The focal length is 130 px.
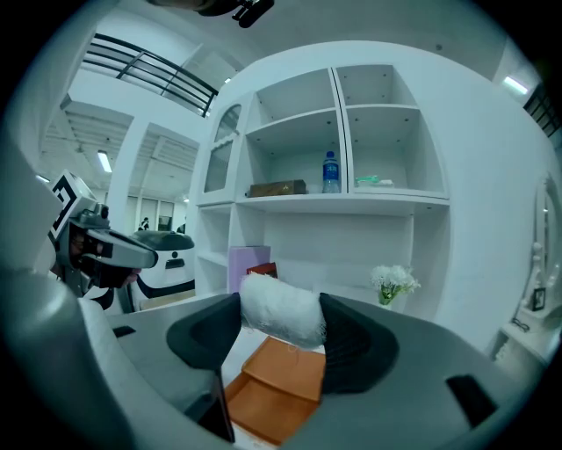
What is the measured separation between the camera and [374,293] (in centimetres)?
44.0

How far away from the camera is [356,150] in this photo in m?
0.535

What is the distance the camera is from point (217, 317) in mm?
62

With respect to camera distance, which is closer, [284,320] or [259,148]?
[284,320]

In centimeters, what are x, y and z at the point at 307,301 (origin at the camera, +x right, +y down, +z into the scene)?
(1.7, 5.0, 8.0)

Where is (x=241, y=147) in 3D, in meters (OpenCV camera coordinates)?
(-0.178, -0.340, 0.505)

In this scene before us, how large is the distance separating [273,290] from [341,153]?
0.402m

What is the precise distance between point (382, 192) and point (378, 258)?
0.343 meters

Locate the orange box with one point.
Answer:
(279, 388)

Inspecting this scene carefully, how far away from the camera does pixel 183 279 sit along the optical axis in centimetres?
89.7

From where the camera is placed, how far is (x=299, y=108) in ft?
2.083

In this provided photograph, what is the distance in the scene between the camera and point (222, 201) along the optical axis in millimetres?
522

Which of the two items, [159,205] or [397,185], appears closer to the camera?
[397,185]

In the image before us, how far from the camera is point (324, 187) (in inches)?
19.94

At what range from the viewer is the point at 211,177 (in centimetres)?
59.1

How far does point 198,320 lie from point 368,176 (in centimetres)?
68.3

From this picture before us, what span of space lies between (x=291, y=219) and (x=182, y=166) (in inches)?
111.81

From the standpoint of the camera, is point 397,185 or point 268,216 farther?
point 268,216
